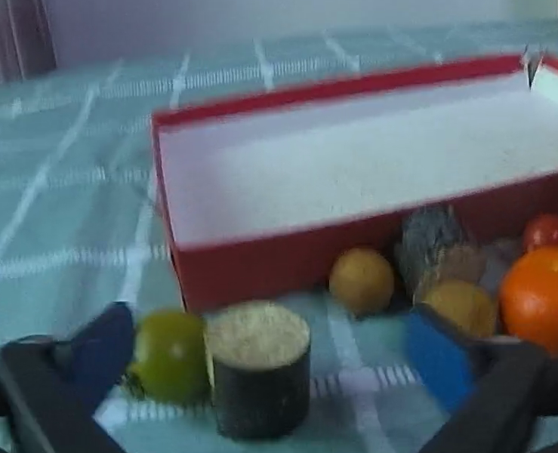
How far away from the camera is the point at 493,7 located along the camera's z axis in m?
1.093

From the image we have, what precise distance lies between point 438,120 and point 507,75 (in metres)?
0.098

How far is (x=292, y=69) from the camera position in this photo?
57.0cm

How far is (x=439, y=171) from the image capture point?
1.073 feet

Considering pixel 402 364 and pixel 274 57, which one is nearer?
pixel 402 364

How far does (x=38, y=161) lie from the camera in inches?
16.11

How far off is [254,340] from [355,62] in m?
0.457

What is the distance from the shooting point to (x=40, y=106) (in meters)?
0.557

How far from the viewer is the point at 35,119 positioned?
20.22 inches

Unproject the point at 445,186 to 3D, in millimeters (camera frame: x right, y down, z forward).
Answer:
(95, -22, 309)

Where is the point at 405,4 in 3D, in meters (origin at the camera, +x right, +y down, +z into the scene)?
(0.276, -0.474, 1.128)

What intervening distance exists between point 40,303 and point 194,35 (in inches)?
43.34

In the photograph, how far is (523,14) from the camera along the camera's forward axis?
1.085 meters

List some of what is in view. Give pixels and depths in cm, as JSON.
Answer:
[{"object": "red box", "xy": [274, 256], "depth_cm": 23.2}, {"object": "green tomato", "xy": [168, 356], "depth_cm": 18.2}, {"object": "dark cut cylinder", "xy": [261, 380], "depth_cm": 16.3}]

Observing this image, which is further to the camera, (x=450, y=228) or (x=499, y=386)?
(x=450, y=228)

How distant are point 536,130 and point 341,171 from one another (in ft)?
0.487

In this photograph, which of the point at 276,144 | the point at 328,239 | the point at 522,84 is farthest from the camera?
the point at 522,84

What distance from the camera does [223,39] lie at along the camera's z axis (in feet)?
4.040
